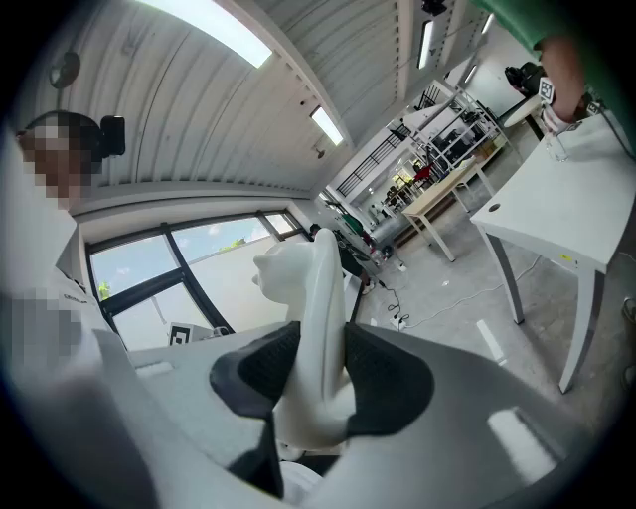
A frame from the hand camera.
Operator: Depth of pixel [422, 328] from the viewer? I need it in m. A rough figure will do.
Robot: roughly 1.06 meters
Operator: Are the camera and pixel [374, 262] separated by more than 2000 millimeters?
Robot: yep
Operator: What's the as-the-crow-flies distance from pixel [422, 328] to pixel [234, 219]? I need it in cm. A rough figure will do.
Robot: roughly 274 centimeters
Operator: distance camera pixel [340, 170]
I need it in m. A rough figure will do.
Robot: roughly 3.84 meters
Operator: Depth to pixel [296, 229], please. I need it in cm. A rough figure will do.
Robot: roughly 320 centimeters
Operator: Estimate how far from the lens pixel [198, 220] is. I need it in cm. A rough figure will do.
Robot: roughly 166 centimeters
